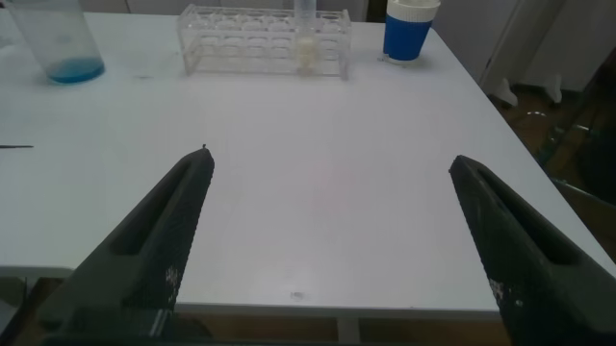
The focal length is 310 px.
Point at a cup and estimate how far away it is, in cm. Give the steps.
Position in the image: (50, 20)
Edge pixels: (30, 47), (85, 25)
Size in pixels = √((85 − 30)² + (47 − 25)²) = 59 px
Real size ≈ 7.1 cm
Depth = focal length × real size ÷ size in pixels = 310 × 7.1 ÷ 59 = 37.3 cm
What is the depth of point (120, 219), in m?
0.27
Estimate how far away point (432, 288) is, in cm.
23.6
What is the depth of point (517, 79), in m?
1.79
